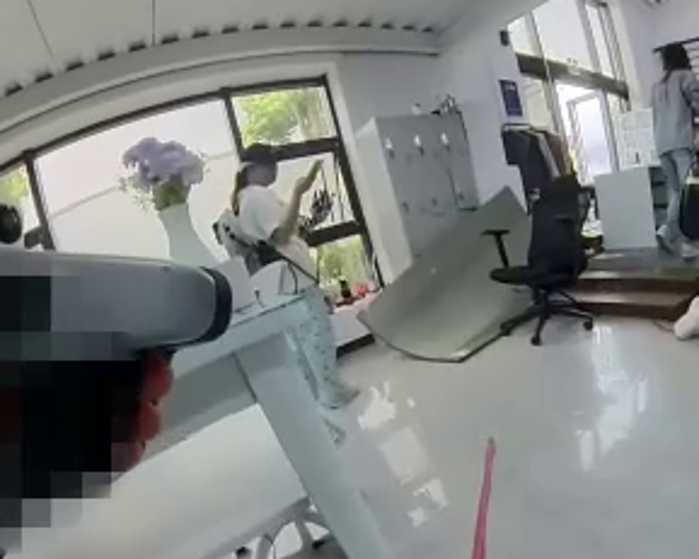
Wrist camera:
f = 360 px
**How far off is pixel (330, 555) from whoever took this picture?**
99.1 centimeters

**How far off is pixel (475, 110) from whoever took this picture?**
371.8 centimeters

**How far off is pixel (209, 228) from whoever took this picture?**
336.6 centimeters

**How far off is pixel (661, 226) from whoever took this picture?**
270.5 centimeters

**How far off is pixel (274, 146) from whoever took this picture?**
360.3 centimeters

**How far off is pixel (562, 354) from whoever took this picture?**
178.4 centimeters

